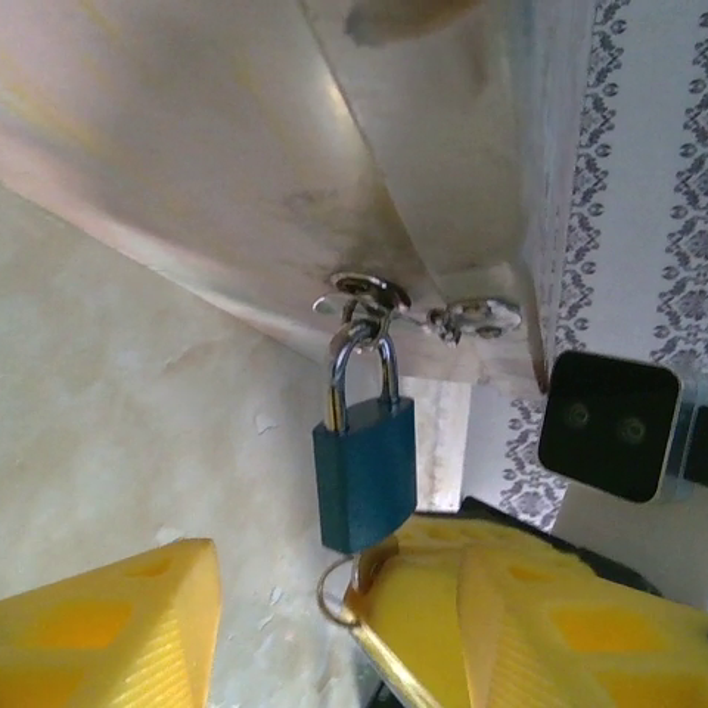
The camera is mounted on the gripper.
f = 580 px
<question>How much should the claw move across and up or down to aim at the hasp at (x=372, y=286)? In centimeters, please.</question>
<answer>right 0.6 centimeters / up 3.7 centimeters</answer>
<question>Estimate how much forward motion is left before the fingertips come level with the hasp at (x=372, y=286). In centimeters, please.</question>
<answer>3.2 centimeters</answer>
